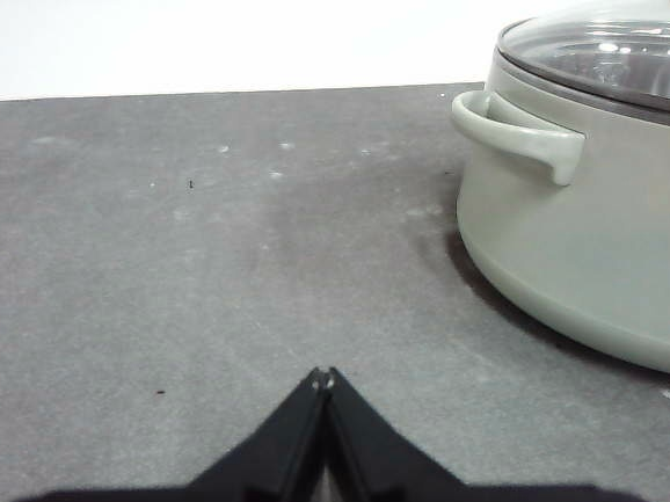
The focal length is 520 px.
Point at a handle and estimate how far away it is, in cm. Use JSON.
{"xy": [530, 136], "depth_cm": 23.5}
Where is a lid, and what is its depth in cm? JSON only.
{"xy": [620, 51], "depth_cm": 36.0}
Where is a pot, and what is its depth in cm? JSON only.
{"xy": [572, 203], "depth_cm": 24.7}
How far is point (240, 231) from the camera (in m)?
0.41
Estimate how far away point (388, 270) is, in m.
0.36
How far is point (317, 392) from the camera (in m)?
0.11
